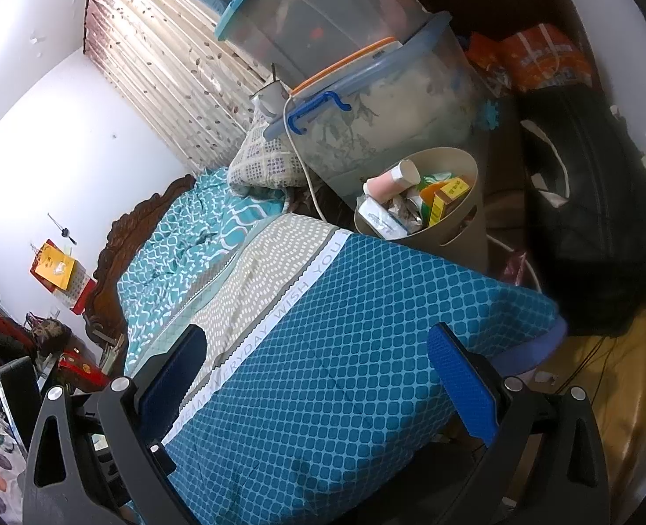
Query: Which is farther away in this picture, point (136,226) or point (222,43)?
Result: It would be point (136,226).
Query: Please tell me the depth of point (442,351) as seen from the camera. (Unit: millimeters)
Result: It's about 102mm away.
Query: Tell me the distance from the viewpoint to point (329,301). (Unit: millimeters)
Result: Point (329,301) sits about 328mm away.
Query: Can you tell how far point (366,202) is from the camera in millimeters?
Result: 405mm.
